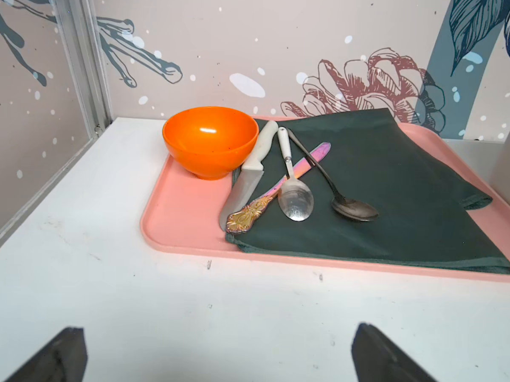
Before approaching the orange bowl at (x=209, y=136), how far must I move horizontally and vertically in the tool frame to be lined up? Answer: left 0.013 metres, then down 0.035 metres
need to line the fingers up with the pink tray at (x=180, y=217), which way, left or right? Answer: left
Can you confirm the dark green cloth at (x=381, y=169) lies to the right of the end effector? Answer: yes
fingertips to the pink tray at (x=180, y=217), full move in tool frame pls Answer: left 0.041 metres, then down 0.084 metres, then forward 0.187 metres
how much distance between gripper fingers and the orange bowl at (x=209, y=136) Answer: 0.288 metres
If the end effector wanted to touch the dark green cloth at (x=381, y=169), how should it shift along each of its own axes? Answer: right 0.202 metres, then down 0.067 metres, then forward 0.259 metres
